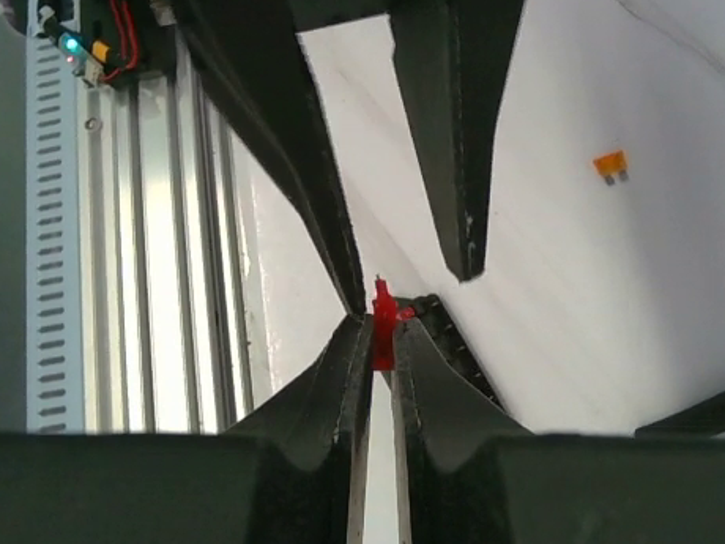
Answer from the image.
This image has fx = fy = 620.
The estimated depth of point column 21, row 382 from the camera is 16.7 inches.
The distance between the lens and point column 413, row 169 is 15.9 inches.
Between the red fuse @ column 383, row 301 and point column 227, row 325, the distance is 11.1 inches.
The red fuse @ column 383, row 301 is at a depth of 5.6 inches.
